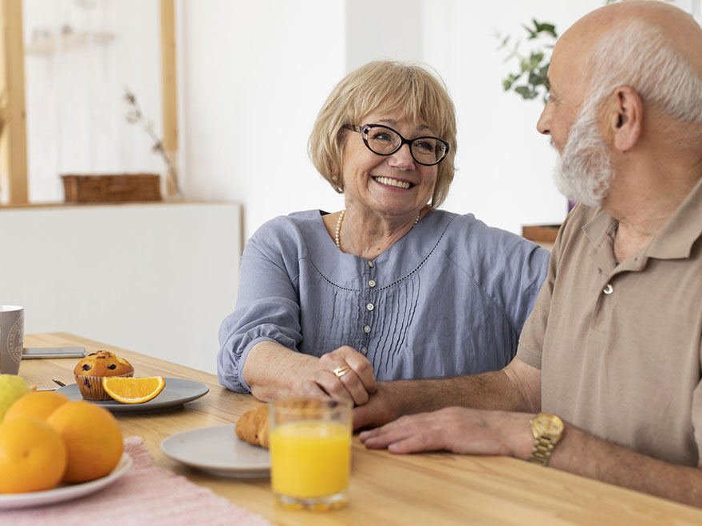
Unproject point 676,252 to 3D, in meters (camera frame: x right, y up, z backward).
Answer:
(0.46, 0.02, -1.25)

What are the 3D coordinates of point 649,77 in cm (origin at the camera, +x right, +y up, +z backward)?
(44, 27, -131)

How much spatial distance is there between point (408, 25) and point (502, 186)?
0.88 m

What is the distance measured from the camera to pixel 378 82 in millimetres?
1863

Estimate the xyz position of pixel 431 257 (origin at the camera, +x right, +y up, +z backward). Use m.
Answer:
(0.17, 0.01, -1.90)

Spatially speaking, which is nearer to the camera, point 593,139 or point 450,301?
point 593,139

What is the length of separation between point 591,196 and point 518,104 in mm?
2241

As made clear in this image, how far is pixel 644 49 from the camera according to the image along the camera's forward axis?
1.31m

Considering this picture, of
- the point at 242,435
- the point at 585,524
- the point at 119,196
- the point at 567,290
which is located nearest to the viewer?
the point at 585,524

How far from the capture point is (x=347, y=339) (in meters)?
1.84

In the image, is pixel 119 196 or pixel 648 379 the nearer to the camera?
pixel 648 379

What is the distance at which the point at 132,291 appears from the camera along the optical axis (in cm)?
423

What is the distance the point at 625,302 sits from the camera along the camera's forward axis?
134 centimetres

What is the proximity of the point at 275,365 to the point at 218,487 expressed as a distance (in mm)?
508

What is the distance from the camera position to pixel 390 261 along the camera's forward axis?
74.2 inches

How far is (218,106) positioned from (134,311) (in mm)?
1183

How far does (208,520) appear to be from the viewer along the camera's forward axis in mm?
935

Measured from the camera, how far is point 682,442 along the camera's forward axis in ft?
4.12

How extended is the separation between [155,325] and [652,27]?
134 inches

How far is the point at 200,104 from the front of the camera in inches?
188

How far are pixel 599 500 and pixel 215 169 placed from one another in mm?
3946

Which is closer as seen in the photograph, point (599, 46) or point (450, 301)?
point (599, 46)

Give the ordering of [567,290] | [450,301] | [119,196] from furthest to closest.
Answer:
1. [119,196]
2. [450,301]
3. [567,290]
